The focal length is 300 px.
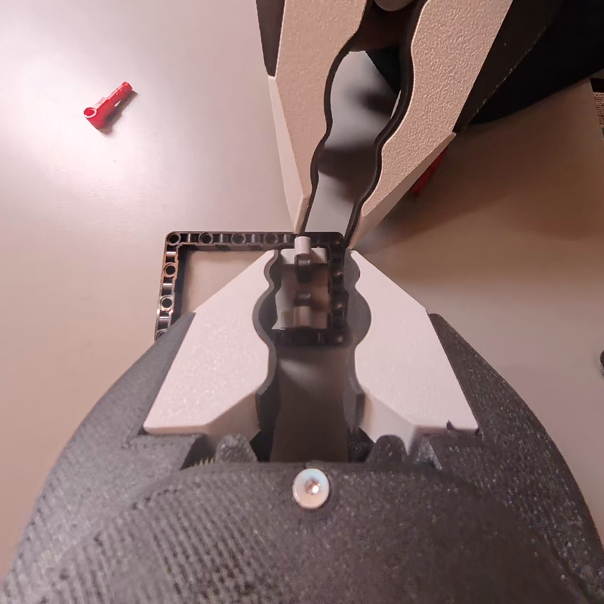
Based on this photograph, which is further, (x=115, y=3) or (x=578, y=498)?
(x=115, y=3)

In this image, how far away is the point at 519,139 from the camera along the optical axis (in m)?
0.162

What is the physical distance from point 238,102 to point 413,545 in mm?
204

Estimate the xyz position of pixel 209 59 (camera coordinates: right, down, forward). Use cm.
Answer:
(-5.6, -14.8, 17.5)

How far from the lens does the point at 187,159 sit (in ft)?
0.543

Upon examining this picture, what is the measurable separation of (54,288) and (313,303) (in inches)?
5.12

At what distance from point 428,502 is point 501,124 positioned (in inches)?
7.91

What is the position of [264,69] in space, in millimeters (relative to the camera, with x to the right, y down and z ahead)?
(-22, -141, 173)

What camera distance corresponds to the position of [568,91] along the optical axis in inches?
6.52

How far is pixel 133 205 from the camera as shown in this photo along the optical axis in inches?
6.38

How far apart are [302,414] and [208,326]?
75 mm

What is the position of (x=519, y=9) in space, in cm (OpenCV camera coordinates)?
(6.6, -8.9, 8.2)

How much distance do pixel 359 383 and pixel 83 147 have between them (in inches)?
7.73

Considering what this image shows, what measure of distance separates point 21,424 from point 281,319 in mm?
126

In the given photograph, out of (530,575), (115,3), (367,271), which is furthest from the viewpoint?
(115,3)

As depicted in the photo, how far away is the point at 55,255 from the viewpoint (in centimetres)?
15.9

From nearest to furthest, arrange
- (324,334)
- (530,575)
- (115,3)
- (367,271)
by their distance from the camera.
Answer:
1. (530,575)
2. (367,271)
3. (324,334)
4. (115,3)

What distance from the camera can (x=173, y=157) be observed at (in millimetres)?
166

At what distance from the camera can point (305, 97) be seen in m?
0.102

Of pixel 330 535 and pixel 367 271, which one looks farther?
pixel 367 271

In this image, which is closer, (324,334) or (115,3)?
(324,334)

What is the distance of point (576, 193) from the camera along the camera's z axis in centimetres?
15.6

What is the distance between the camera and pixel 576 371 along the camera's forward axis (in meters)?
0.143
